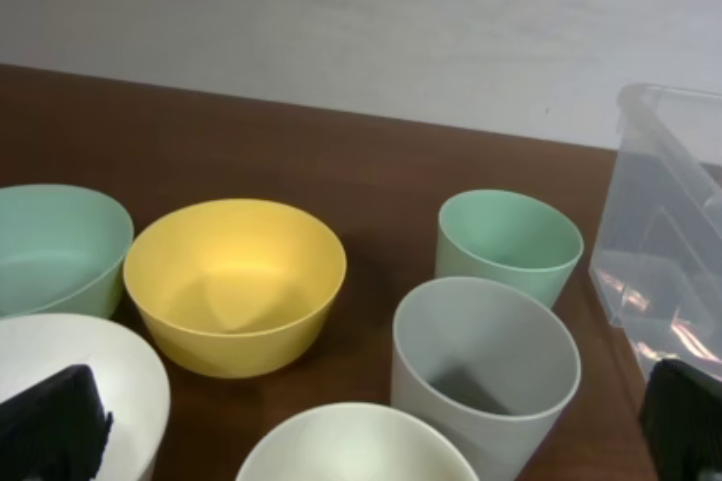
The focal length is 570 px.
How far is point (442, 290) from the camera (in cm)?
25.7
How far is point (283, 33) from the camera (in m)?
0.590
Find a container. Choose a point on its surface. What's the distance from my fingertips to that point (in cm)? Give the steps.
Where the fingertips would meet: pixel (375, 393), depth: about 9.5 cm
Container: pixel (236, 264), depth: about 36.9 cm
Forward = object depth - fingertip depth = 36.9 - 9.5 = 27.4 cm
Right of the fingertips: about -9.3 cm
Down from the fingertips: about 1.3 cm
Straight-line distance = sqrt(forward^2 + right^2 + down^2) = sqrt(27.4^2 + (-9.3)^2 + 1.3^2) = 29.0 cm
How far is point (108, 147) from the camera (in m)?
0.499
